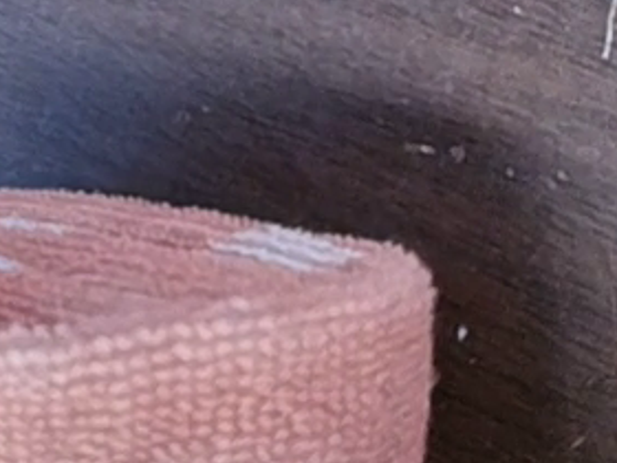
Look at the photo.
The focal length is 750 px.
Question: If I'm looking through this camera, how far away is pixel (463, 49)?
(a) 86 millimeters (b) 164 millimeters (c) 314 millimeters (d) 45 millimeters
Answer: (a)

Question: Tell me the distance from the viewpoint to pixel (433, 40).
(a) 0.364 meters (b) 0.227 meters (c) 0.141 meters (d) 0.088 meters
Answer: (d)

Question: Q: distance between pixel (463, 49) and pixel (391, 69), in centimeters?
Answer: 0.9 centimeters

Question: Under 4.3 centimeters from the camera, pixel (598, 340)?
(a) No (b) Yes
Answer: (a)

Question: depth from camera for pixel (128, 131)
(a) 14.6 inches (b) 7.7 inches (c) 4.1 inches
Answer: (c)

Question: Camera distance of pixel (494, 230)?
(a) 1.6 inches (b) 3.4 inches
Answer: (b)

